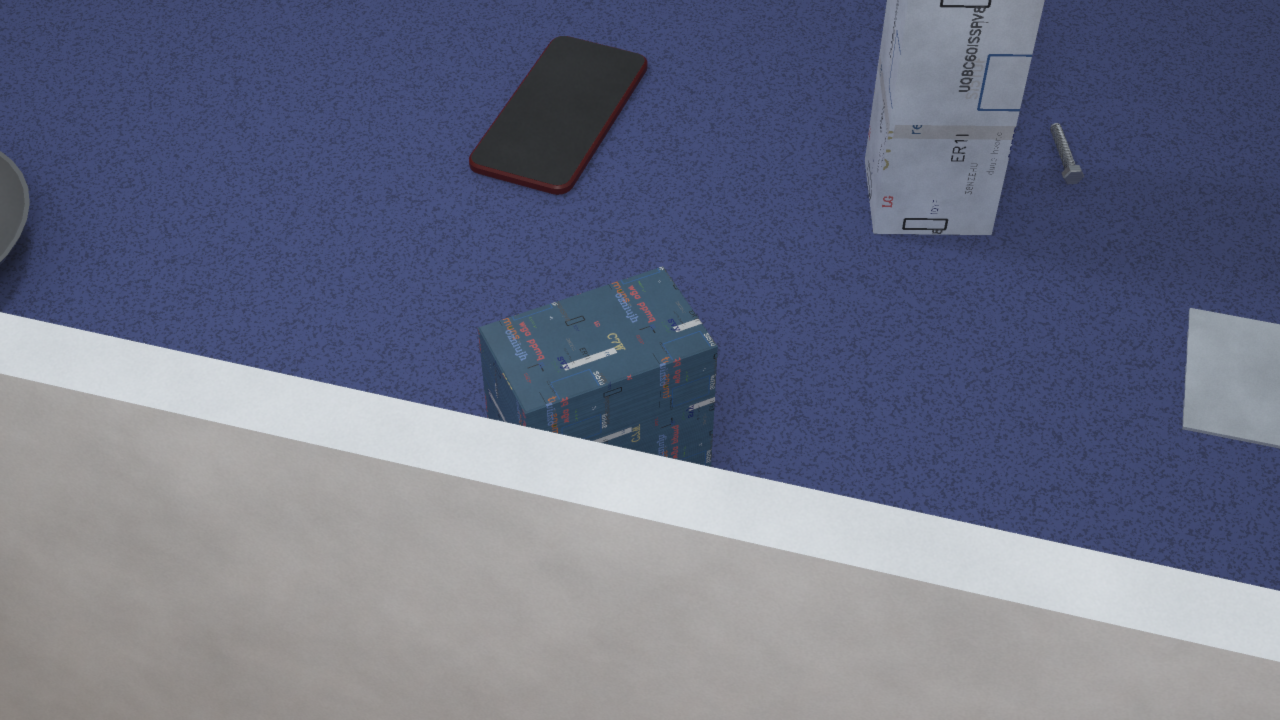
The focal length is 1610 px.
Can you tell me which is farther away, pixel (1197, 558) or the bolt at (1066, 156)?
Looks like the bolt at (1066, 156).
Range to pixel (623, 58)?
Estimated at 115.8 centimeters.
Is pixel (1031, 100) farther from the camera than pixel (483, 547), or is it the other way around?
Pixel (1031, 100) is farther.
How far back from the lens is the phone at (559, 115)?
I'd say 111.5 centimeters.
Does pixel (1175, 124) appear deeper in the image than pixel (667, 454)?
yes
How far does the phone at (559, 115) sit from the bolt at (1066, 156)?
Around 34.6 centimeters.
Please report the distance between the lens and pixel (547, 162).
Roughly 108.2 centimeters from the viewpoint.
